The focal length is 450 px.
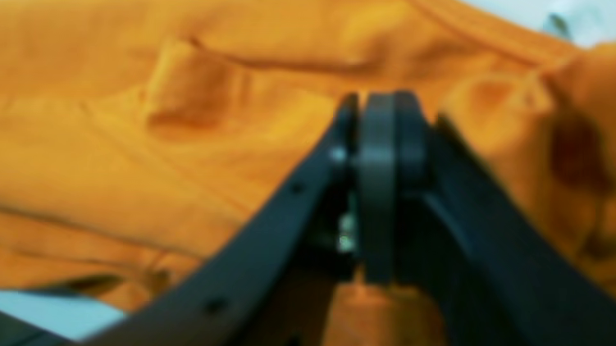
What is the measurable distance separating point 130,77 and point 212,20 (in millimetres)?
41

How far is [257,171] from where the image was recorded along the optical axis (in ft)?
0.503

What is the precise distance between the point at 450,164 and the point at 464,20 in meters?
0.061

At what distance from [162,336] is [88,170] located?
0.134 metres

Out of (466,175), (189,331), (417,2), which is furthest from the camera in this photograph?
(417,2)

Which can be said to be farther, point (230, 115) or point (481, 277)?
point (230, 115)

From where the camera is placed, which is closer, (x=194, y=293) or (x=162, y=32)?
(x=194, y=293)

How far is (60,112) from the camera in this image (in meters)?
0.185

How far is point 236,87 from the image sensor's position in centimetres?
15.5

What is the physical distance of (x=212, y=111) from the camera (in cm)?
16.0

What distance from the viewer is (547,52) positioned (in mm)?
122

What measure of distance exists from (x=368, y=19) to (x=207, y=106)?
0.062 m

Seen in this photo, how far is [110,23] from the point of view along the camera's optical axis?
170 mm

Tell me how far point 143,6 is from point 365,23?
0.080 m

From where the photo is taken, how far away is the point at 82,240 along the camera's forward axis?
7.53 inches

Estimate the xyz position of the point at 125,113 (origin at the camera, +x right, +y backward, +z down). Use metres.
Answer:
(-0.064, -0.174, -0.022)

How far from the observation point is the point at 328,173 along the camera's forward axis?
0.291 ft

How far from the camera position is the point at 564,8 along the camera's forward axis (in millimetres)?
123

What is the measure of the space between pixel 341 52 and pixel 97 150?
9.8 cm

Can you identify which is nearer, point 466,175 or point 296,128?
point 466,175

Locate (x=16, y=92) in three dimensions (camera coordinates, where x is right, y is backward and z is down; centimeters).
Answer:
(-11.0, -19.4, -3.2)

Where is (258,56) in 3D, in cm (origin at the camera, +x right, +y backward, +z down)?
(-1.5, -14.9, -3.8)

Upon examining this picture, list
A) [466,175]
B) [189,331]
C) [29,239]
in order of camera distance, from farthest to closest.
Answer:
[29,239] → [466,175] → [189,331]
